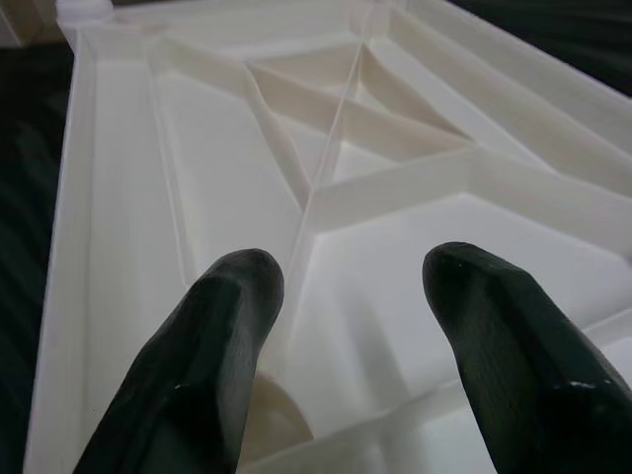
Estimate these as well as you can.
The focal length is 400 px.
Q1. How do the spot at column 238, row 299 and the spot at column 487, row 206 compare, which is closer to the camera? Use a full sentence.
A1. Of the spot at column 238, row 299 and the spot at column 487, row 206, the shallower in depth is the spot at column 238, row 299.

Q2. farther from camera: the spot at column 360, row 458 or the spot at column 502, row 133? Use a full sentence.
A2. Of the spot at column 360, row 458 and the spot at column 502, row 133, the camera is farther from the spot at column 502, row 133.

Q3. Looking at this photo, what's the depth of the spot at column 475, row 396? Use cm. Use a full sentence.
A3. The estimated depth of the spot at column 475, row 396 from the camera is 8 centimeters.

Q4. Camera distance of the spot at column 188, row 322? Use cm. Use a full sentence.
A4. The distance from the camera to the spot at column 188, row 322 is 7 centimeters.

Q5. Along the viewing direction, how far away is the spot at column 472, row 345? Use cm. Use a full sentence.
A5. Relative to the camera, the spot at column 472, row 345 sits at a depth of 8 centimeters.

